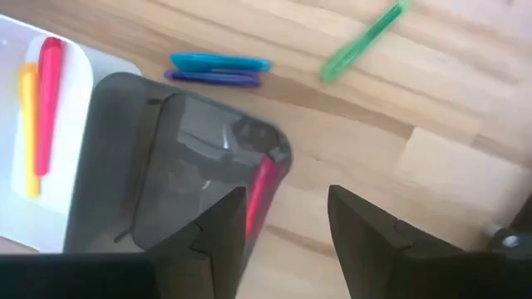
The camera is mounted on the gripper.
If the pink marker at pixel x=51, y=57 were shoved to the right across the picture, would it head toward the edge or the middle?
The middle.

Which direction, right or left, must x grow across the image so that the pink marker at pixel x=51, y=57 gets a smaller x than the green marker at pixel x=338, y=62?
Right.

